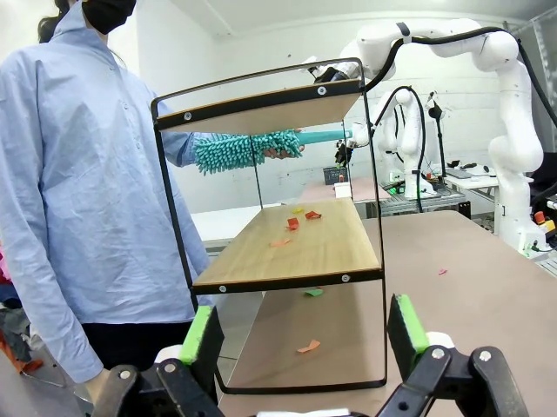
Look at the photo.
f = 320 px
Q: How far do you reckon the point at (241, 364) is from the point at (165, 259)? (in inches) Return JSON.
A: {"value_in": 9}
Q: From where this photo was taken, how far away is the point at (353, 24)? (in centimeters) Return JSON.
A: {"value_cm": 311}
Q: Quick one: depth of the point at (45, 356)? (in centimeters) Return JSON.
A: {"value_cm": 163}
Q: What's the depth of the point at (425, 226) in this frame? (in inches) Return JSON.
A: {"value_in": 35}
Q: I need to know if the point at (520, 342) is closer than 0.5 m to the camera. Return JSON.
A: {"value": true}
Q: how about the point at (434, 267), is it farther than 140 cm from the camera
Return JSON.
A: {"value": false}
